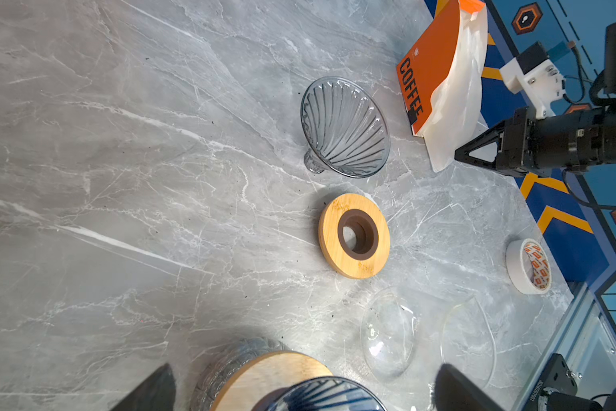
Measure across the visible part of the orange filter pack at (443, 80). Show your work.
Actual size ~ 13.1 cm
Edge pixels: (397, 75), (481, 85)
Size in the image = sqrt((481 - 397)**2 + (85 - 75)**2) = 85 px
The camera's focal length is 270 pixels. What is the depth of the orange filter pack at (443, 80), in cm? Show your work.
Depth = focal length * actual size / size in the image = 270 * 13.1 / 85 = 41.6 cm
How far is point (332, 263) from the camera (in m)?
0.312
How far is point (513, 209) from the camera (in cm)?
53.6
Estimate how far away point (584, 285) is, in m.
0.587
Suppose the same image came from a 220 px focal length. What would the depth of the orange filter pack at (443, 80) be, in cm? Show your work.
Depth = focal length * actual size / size in the image = 220 * 13.1 / 85 = 33.9 cm
